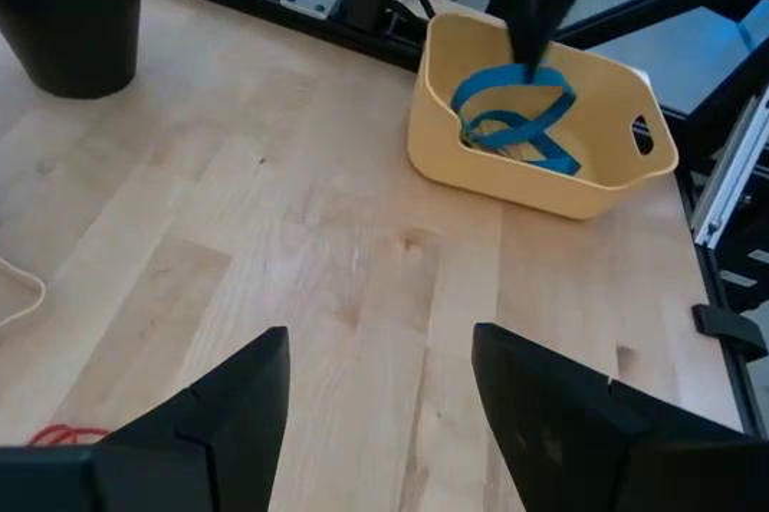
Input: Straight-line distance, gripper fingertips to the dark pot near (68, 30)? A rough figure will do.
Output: 0.32 meters
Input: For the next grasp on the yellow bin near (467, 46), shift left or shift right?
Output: right
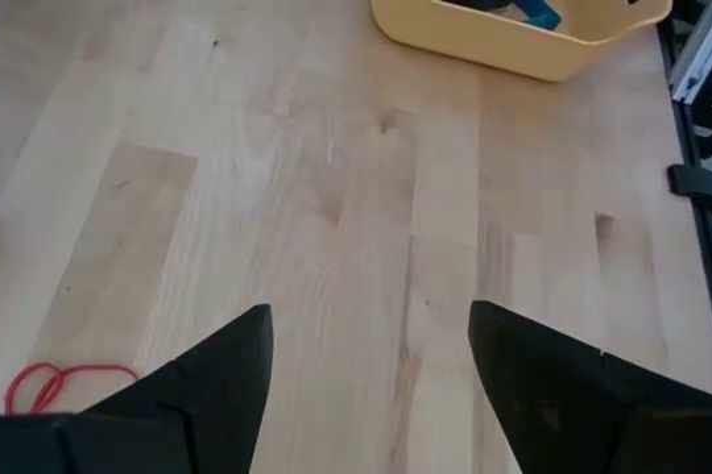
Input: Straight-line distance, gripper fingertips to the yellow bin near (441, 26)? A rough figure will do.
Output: 0.27 meters
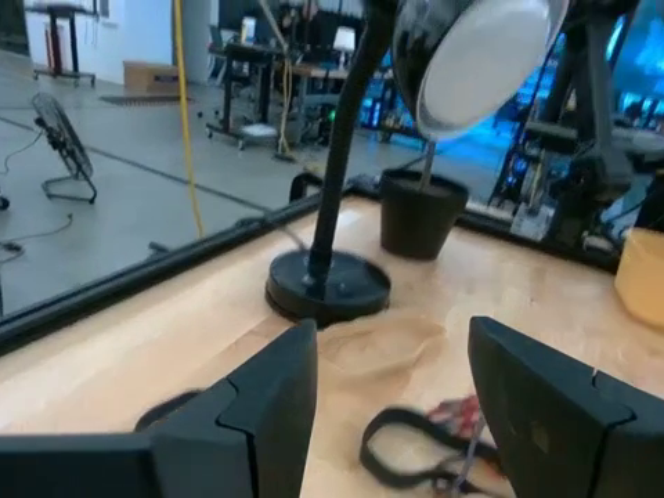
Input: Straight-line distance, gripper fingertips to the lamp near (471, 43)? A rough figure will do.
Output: 0.23 meters
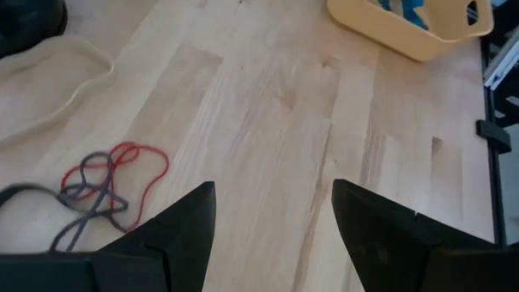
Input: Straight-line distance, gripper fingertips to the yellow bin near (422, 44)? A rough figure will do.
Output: 0.37 meters
